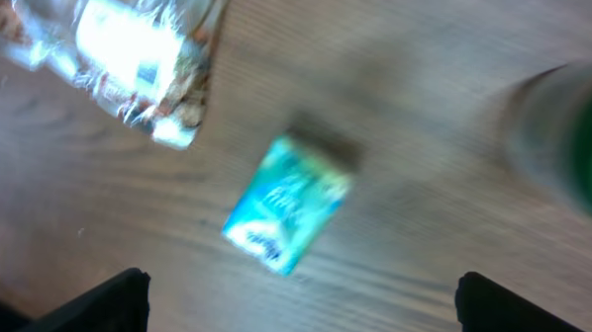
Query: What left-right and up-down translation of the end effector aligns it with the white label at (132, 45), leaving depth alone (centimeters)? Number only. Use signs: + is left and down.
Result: 9.7, -6.1
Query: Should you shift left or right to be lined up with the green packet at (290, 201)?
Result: left
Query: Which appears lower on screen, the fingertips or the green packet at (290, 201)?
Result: the fingertips
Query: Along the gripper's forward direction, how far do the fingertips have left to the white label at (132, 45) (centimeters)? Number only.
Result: 11.1
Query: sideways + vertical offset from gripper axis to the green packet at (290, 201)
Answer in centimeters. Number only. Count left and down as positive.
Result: 1.2, 2.1
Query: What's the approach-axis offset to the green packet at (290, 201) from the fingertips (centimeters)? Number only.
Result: 8.7
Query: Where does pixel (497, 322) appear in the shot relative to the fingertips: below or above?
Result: below
